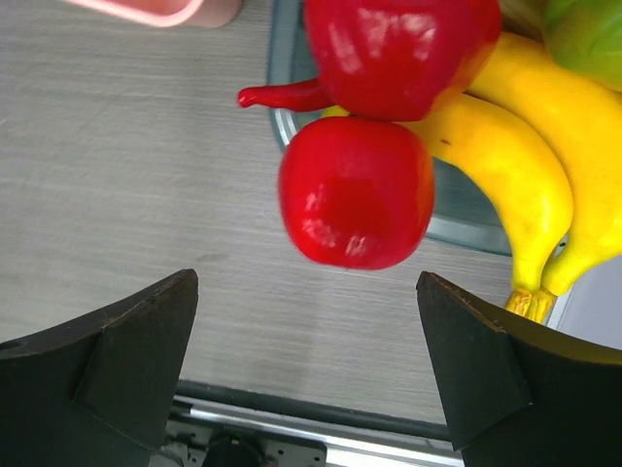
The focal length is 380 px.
Q: Along the viewing direction, how far away is the surface at column 596, row 228? Use inches.
A: ~6.9 inches.
Q: distance from camera to the surface at column 311, row 313? Use inches.
A: ~14.0 inches.
Q: Tell me the distance from the camera to the surface at column 328, row 330. Use inches.
A: ~14.1 inches.
